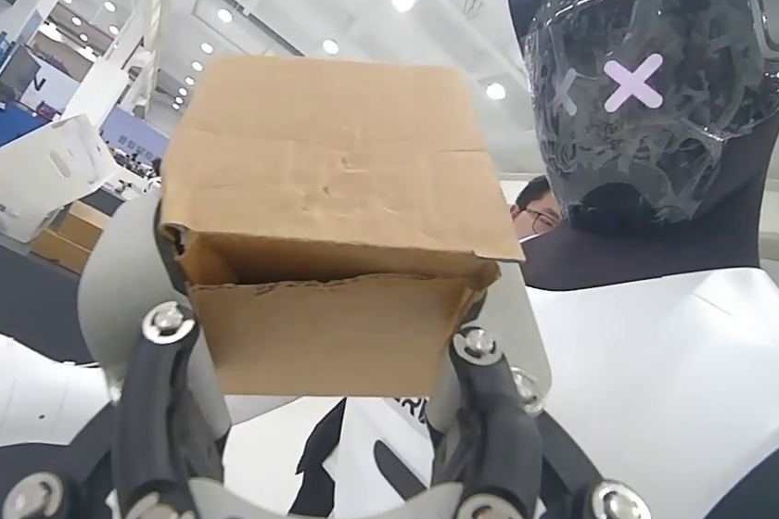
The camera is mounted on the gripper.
> Edge to edge, how wide is the carton? Roughly is fine.
About 8cm across.
> So how far away from us is the carton in this picture? Roughly is fine.
The camera is 11cm from the carton.
